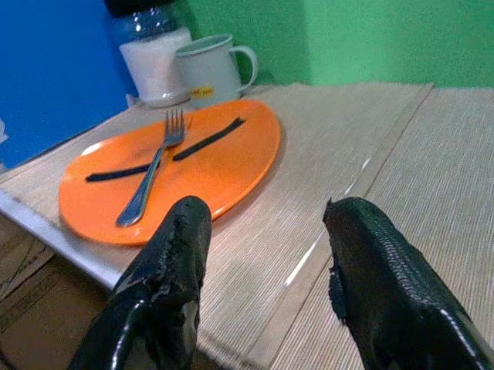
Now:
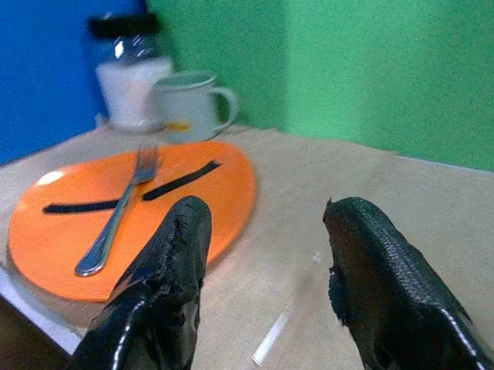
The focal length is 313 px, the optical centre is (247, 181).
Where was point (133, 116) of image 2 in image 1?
[160, 90]
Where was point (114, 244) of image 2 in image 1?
[150, 199]
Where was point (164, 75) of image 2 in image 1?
[184, 44]
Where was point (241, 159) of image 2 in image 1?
[266, 111]
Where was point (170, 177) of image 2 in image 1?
[197, 138]
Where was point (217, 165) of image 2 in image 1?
[242, 122]
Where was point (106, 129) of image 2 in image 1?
[137, 107]
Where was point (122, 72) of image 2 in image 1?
[144, 47]
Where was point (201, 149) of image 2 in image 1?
[226, 109]
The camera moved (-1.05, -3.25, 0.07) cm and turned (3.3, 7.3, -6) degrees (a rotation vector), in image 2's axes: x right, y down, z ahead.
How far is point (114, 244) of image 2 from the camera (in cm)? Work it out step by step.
In image 1: (150, 199)
Lens distortion: small
Without the rotation = (150, 199) rotated by (-3.3, -7.3, 6) degrees = (101, 206)
Parallax in y = 206 - 244 = -38 px
Pixels from centre = 206 - 181 = 25 px
Depth = (focal length * move down - pixels from centre * move ahead) / parallax = (313 * (-3.25) - 25 * 0.07) / (-38) = (-1017.25 - 1.75) / (-38) = -1019 / (-38) = 26.8 cm
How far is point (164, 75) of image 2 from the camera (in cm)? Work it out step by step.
In image 1: (184, 44)
Lens distortion: small
Without the rotation = (184, 44) rotated by (-3.3, -7.3, 6) degrees = (157, 53)
Parallax in y = 53 - 75 = -22 px
Pixels from centre = 53 - 181 = -128 px
Depth = (focal length * move down - pixels from centre * move ahead) / parallax = (313 * (-3.25) - (-128) * 0.07) / (-22) = (-1017.25 - (-8.96)) / (-22) = -1008.29 / (-22) = 45.8 cm
